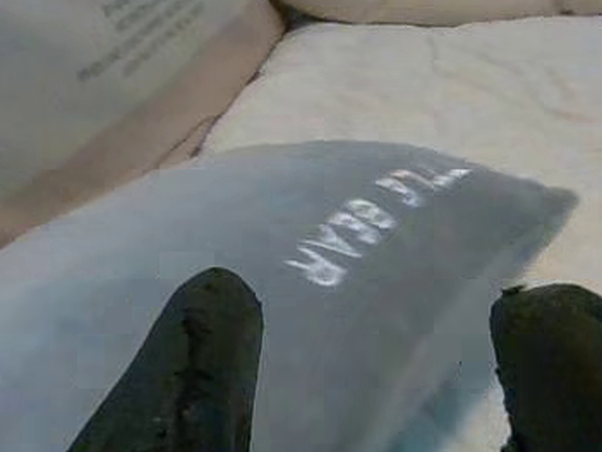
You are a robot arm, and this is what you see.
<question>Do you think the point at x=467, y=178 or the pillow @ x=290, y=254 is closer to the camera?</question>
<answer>the pillow @ x=290, y=254</answer>
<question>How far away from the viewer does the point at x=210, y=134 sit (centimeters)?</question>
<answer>82.5 centimeters</answer>
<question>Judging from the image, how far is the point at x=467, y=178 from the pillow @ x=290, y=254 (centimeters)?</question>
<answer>12.7 centimeters</answer>
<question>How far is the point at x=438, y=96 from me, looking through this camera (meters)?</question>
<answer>0.860 meters</answer>
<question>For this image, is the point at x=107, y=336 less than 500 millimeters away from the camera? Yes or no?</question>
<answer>yes</answer>
